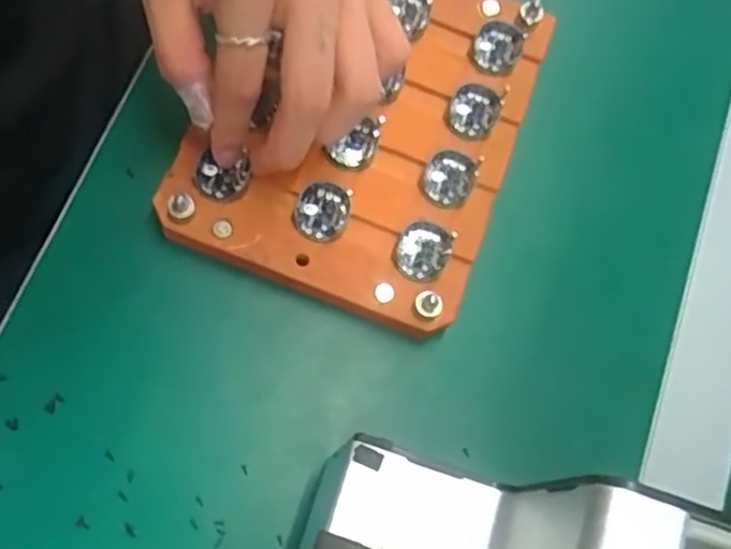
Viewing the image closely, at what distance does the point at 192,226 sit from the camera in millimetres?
325

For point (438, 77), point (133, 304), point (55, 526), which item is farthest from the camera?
point (438, 77)

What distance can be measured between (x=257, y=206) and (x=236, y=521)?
144 mm

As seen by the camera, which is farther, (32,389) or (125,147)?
(125,147)

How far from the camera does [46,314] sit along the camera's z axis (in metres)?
0.31

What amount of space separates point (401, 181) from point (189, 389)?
14.4 centimetres

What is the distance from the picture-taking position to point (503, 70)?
1.262 ft

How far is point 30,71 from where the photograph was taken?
15.87 inches

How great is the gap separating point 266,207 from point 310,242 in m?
0.03

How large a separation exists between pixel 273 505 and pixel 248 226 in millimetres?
127

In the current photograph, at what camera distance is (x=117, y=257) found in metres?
0.33

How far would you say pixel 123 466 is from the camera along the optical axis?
0.30m

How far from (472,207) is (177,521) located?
0.20 metres

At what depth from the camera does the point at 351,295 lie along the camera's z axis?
32.6cm

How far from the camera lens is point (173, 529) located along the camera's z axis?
0.960 ft

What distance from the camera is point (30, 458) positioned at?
0.957 ft

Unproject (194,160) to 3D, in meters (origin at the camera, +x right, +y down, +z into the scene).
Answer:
(-0.081, -0.054, 0.335)

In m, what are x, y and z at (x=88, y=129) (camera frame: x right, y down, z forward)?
(-0.194, -0.101, 0.489)

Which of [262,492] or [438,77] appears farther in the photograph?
[438,77]

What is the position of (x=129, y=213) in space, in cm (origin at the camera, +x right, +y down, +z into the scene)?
(-11.5, -3.0, 33.9)

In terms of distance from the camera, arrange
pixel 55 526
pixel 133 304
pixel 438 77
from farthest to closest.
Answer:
pixel 438 77, pixel 133 304, pixel 55 526

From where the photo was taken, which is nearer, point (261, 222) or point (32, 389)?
point (32, 389)

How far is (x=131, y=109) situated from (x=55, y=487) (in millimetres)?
187
